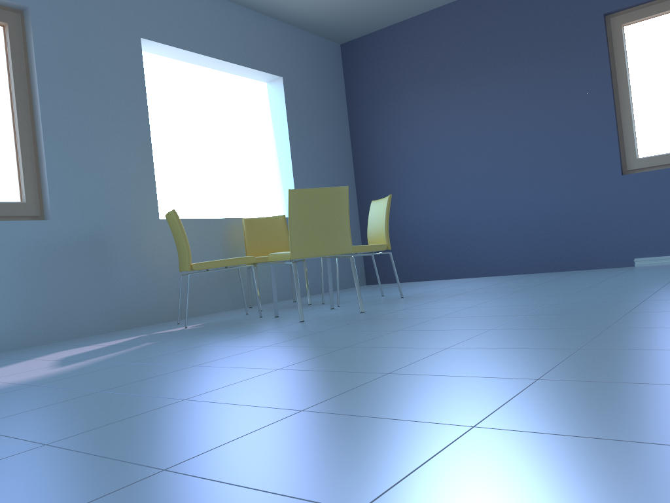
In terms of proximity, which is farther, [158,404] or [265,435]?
[158,404]

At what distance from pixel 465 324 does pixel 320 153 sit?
355 cm

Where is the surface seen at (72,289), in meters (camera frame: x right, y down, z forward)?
(-1.57, 0.23, 3.47)

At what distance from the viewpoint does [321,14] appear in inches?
205

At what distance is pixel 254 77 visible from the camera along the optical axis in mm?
5133

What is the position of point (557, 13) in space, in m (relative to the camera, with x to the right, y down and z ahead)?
(1.81, -1.93, 4.71)

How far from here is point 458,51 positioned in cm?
524

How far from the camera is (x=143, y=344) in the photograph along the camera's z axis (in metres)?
2.78

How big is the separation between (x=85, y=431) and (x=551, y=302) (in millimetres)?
2143

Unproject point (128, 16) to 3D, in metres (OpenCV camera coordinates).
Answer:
(-1.41, -1.60, 3.96)

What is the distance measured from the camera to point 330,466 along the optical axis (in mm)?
884

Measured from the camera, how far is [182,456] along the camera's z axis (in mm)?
1013

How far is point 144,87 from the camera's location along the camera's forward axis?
158 inches

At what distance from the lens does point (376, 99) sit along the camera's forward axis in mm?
5775

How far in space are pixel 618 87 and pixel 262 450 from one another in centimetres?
452

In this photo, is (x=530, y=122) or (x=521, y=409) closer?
(x=521, y=409)

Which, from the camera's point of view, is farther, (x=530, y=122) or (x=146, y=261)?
(x=530, y=122)

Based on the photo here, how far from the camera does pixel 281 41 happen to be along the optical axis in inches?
206

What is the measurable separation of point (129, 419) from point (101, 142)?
282 cm

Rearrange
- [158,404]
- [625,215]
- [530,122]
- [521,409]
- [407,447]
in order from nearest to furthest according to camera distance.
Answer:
1. [407,447]
2. [521,409]
3. [158,404]
4. [625,215]
5. [530,122]

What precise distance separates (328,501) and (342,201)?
2482 millimetres

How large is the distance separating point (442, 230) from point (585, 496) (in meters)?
4.81

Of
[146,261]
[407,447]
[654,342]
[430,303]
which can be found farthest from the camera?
[146,261]
